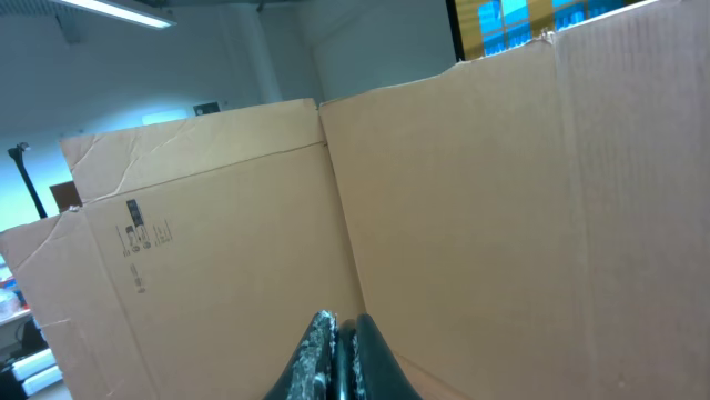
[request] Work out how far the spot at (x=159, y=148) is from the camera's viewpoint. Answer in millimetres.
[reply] 942
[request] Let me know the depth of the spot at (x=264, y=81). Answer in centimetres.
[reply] 488.9
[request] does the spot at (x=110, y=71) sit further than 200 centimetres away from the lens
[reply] yes
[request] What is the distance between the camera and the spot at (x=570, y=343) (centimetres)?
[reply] 58.3
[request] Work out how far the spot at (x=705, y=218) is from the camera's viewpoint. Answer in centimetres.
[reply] 40.4
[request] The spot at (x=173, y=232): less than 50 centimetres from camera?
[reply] no
